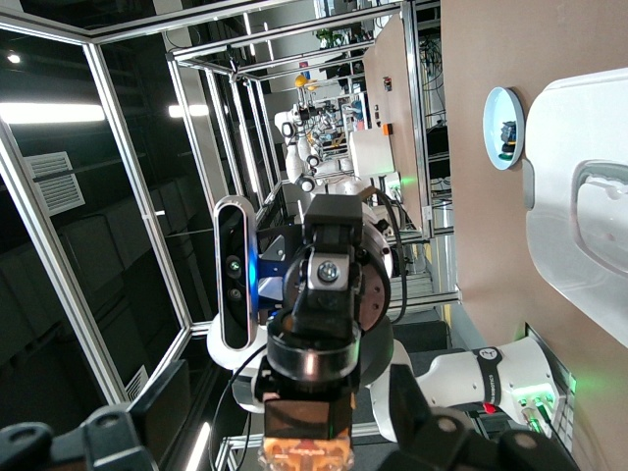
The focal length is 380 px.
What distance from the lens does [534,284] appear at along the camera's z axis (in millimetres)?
845

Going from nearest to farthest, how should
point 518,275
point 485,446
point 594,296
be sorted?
point 485,446, point 594,296, point 518,275

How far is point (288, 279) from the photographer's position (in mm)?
267

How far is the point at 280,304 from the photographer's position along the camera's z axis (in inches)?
11.38

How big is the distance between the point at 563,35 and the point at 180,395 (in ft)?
2.475

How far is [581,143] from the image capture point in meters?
0.354

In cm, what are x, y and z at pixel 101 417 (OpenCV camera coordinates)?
(-6.3, 5.3, 11.0)

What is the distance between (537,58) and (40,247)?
4.044 feet

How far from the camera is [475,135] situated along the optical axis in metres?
1.079

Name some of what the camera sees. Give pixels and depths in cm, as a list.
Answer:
- switch [305,432]: 16.8 cm

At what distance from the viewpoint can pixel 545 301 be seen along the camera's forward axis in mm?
804

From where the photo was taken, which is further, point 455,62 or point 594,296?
point 455,62

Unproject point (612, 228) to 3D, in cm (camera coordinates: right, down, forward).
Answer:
(25.9, -0.8, 32.9)

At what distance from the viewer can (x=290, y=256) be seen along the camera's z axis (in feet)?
0.953

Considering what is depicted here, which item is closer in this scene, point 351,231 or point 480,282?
point 351,231

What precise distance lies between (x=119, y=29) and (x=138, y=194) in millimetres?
568

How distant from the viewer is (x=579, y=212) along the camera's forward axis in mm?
373

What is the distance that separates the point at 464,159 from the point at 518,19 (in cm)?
51.1
